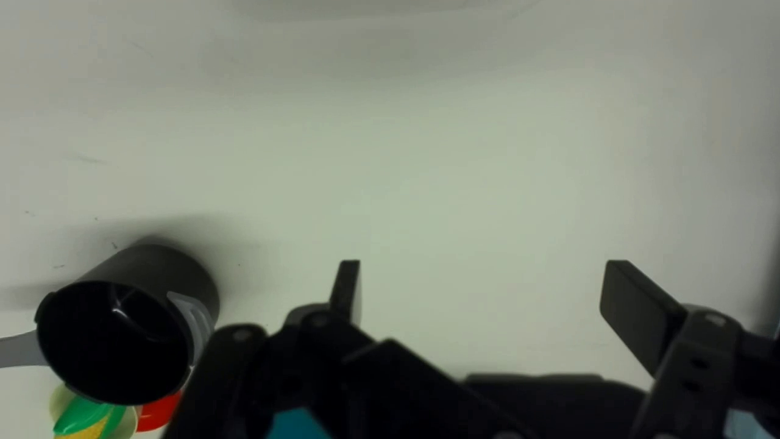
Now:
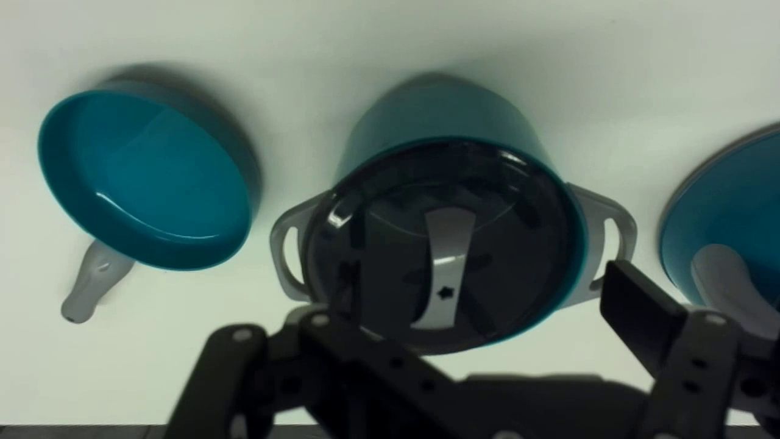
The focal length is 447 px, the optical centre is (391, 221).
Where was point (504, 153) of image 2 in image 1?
out of view
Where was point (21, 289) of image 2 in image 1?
out of view
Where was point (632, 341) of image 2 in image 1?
on the gripper
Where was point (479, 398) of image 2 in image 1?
on the gripper
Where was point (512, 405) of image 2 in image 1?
on the gripper
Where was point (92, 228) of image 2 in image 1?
out of view
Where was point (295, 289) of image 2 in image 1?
out of view
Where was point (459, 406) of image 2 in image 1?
on the gripper
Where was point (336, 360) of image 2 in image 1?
on the gripper
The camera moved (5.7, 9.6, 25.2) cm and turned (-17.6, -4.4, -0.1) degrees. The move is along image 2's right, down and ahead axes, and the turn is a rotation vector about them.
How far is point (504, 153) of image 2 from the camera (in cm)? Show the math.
Match in image 1: out of view, so can't triangulate
Depth ~ 16.0 cm
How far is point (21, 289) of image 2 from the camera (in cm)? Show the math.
Match in image 1: out of view, so can't triangulate
Depth ~ 33.5 cm
